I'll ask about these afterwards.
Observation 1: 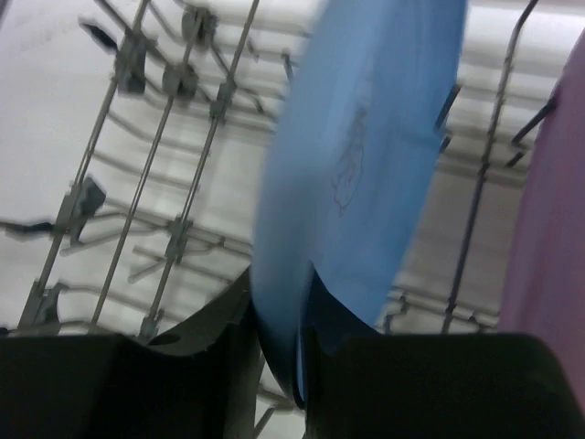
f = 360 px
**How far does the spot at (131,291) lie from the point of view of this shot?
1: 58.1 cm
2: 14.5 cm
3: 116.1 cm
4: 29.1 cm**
4: 29.1 cm

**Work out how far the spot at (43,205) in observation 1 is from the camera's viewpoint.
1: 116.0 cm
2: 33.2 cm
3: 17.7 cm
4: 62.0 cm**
2: 33.2 cm

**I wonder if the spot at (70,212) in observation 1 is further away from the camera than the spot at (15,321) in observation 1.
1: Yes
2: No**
2: No

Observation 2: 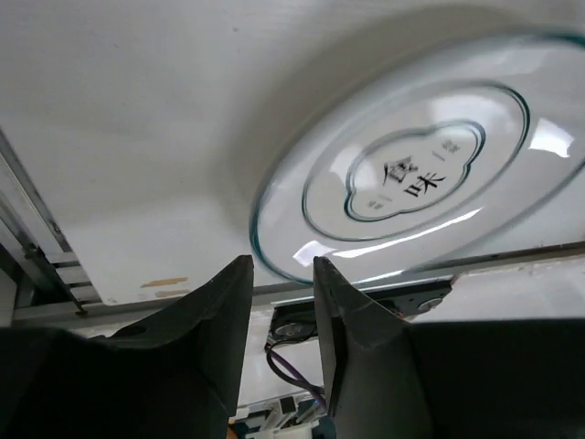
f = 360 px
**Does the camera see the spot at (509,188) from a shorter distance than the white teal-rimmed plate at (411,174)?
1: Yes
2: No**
2: No

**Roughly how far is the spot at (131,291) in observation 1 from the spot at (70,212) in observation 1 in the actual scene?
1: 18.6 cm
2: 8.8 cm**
2: 8.8 cm

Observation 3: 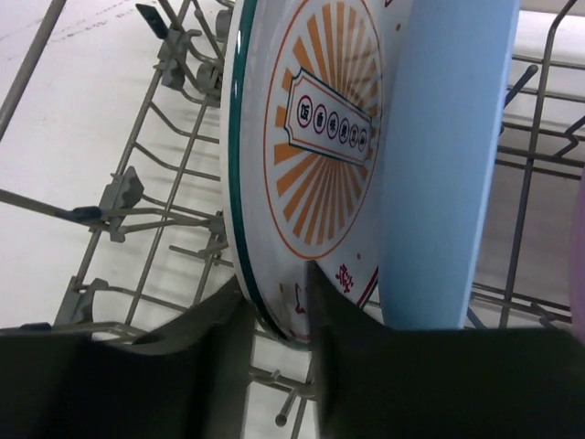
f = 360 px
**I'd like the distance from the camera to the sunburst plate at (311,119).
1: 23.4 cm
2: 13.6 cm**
2: 13.6 cm

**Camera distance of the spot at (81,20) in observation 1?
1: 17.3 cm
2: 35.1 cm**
2: 35.1 cm

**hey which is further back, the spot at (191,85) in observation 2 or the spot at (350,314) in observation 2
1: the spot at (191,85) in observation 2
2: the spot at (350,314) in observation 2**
1: the spot at (191,85) in observation 2

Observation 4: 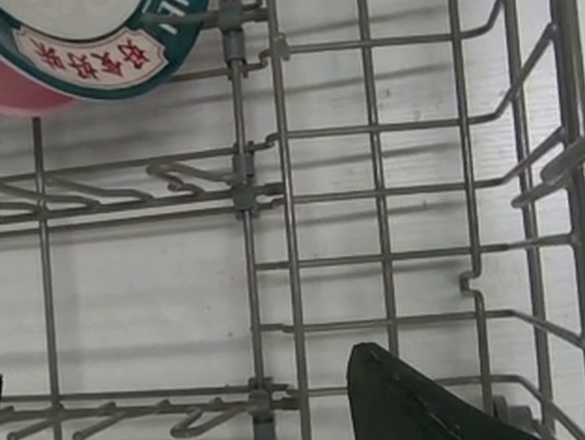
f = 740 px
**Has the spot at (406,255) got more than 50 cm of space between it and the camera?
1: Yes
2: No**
2: No

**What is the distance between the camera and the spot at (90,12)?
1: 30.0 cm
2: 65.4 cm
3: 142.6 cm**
1: 30.0 cm

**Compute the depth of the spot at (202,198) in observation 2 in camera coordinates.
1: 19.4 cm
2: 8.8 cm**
1: 19.4 cm

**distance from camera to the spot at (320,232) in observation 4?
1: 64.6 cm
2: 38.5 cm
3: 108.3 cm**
2: 38.5 cm

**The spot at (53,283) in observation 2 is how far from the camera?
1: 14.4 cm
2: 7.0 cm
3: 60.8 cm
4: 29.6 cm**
4: 29.6 cm

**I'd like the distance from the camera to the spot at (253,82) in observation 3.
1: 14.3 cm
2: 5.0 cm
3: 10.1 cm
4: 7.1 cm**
3: 10.1 cm

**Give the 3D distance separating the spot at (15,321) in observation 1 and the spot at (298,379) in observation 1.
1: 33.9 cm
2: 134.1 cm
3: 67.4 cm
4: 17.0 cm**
1: 33.9 cm

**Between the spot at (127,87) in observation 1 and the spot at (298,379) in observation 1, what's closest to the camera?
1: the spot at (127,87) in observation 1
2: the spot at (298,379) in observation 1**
2: the spot at (298,379) in observation 1

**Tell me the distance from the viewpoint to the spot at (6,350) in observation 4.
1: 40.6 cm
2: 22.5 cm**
1: 40.6 cm

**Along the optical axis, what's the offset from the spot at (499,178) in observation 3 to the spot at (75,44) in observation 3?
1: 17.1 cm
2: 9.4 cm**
2: 9.4 cm

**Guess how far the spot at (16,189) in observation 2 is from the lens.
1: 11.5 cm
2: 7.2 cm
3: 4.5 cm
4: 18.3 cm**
4: 18.3 cm

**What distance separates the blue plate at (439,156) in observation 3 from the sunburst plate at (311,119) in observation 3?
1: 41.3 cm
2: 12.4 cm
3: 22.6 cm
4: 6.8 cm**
4: 6.8 cm

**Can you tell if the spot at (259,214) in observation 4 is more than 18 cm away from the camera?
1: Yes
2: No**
1: Yes

